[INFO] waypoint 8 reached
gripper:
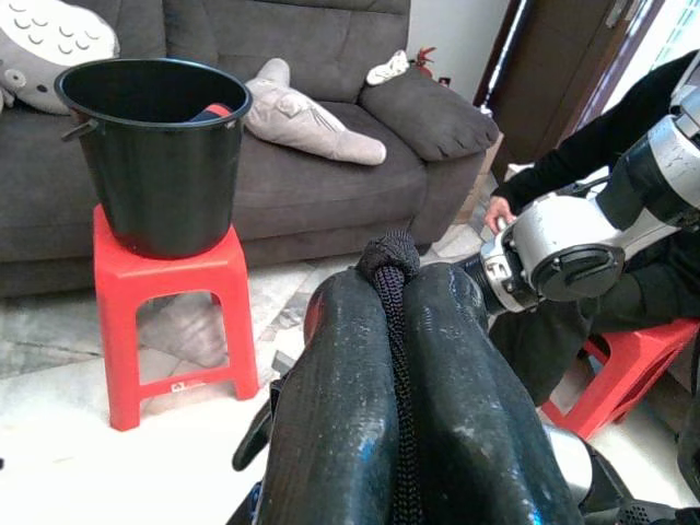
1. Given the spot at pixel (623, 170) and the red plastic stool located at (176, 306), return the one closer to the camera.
The spot at pixel (623, 170)
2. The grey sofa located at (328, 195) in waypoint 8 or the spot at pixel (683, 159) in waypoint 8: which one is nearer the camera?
The spot at pixel (683, 159) in waypoint 8
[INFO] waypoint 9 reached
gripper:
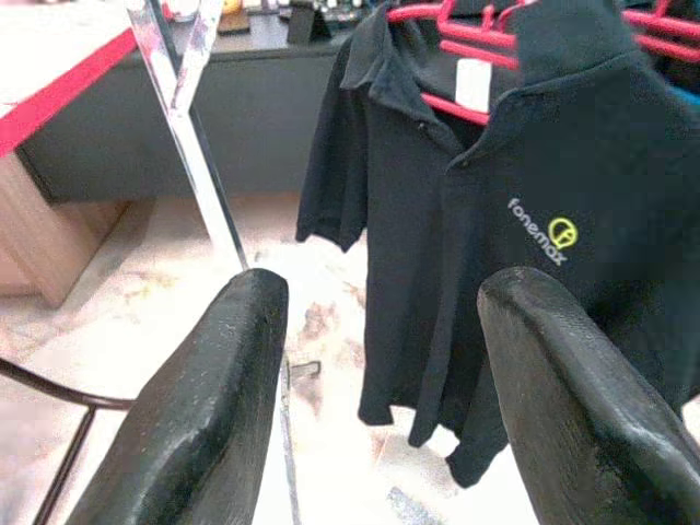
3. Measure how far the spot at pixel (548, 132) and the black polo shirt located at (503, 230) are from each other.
0.095 meters
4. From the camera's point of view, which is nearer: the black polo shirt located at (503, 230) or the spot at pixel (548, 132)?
The spot at pixel (548, 132)
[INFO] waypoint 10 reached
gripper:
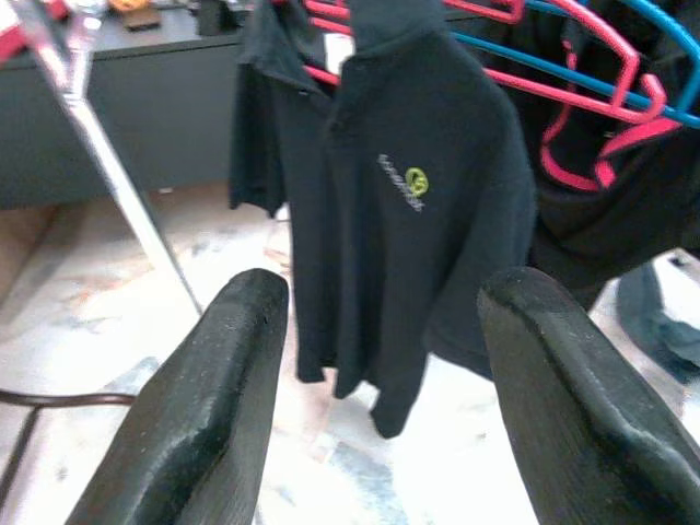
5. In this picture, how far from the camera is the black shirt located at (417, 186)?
0.378 meters
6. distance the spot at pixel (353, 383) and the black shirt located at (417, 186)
0.443 meters
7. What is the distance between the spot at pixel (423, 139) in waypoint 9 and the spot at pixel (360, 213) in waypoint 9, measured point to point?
0.177 meters
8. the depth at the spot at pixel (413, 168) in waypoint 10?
0.370 meters
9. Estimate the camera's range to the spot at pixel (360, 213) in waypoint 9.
0.536 meters
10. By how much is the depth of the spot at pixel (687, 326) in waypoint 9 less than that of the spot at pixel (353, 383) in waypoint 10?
0.448 meters
